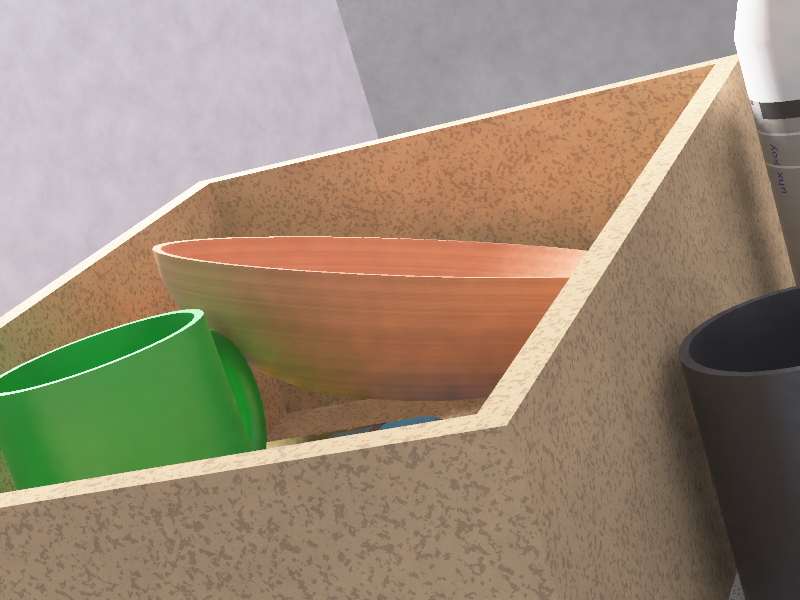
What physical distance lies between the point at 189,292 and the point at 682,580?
213 millimetres

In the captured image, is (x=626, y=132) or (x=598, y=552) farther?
(x=626, y=132)

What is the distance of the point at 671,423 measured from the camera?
51.4 centimetres

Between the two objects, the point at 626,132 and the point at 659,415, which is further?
the point at 626,132

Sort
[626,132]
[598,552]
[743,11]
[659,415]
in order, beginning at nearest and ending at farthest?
[598,552] → [659,415] → [743,11] → [626,132]

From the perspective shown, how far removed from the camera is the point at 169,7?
3.86m

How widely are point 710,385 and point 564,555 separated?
105 millimetres

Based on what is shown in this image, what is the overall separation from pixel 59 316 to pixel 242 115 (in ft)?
11.02

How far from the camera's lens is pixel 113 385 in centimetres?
52.6

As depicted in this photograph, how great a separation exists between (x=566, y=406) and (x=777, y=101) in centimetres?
25.3

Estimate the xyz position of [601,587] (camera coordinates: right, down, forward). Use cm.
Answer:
(4.9, 7.0, 42.7)

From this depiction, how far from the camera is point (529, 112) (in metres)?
0.75

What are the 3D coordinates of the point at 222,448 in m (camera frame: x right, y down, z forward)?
(-0.055, 0.046, 0.547)

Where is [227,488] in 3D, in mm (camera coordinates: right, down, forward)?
(-41, 45, 416)

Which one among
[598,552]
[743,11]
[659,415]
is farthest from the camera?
[743,11]

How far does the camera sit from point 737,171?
669mm

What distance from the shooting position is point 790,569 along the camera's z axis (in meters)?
0.50

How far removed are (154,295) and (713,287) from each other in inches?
10.24

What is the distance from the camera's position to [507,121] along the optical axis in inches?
29.75

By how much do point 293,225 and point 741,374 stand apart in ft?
1.17

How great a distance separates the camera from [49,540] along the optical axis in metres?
0.44

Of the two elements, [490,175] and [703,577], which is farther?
[490,175]

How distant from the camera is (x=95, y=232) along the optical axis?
12.153 feet
